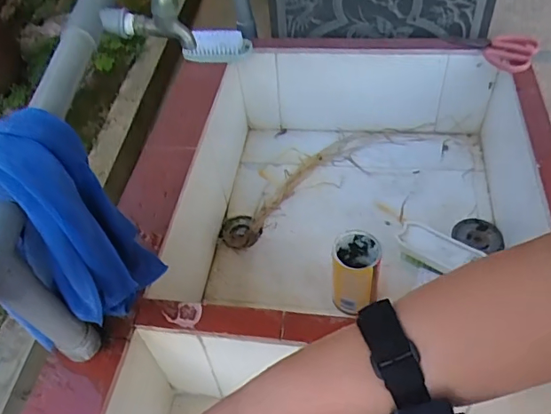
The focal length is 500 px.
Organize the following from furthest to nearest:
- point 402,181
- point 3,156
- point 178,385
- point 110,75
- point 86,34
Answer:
point 110,75, point 402,181, point 178,385, point 86,34, point 3,156

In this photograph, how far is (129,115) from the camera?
5.875 ft

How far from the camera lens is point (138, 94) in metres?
1.895

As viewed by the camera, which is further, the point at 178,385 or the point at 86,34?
the point at 178,385

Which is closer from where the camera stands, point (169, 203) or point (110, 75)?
point (169, 203)

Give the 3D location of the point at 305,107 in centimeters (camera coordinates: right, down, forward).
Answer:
(5.6, -18.6, 93.3)

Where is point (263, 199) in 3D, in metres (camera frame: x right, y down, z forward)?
(-0.021, -0.013, 0.863)

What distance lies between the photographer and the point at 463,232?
773 mm

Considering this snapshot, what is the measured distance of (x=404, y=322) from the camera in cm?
30.3

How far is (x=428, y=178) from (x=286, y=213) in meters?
0.260

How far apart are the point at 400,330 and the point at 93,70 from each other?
195.7 centimetres

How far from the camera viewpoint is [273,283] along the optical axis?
0.752 metres

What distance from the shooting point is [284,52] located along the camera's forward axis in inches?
33.12

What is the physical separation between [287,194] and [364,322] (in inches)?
22.43

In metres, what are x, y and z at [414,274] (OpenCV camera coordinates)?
(0.208, 0.100, 0.746)

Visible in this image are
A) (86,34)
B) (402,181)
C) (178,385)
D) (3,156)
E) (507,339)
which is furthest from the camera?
(402,181)

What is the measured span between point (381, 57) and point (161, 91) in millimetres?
1413

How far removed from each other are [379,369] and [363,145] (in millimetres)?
680

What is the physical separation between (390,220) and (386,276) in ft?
0.350

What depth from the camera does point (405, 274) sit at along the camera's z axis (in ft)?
2.470

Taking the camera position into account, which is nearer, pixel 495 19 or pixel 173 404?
pixel 173 404

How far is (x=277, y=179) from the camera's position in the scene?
2.911 ft

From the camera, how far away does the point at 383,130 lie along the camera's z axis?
0.956 m
